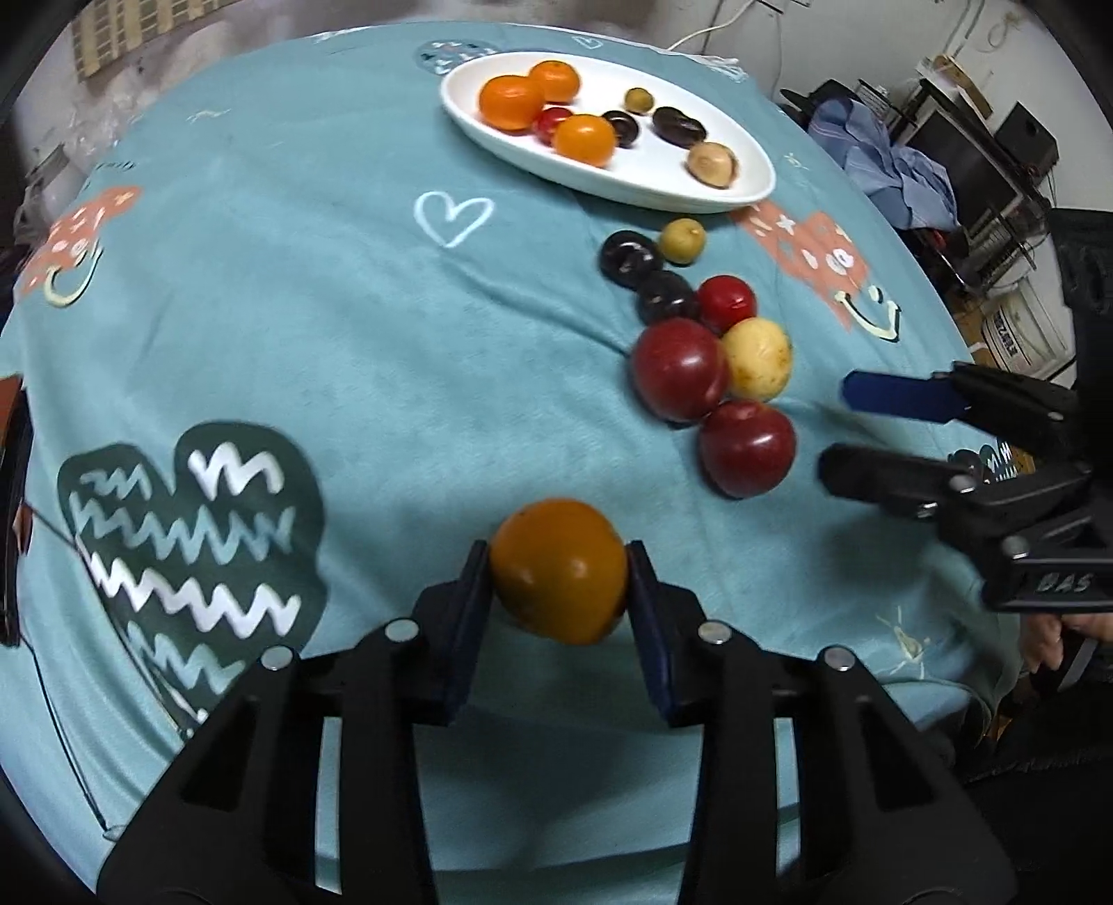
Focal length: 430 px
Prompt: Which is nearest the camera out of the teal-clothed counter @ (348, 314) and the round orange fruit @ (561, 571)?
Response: the round orange fruit

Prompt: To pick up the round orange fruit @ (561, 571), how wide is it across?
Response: ~1.4 inches

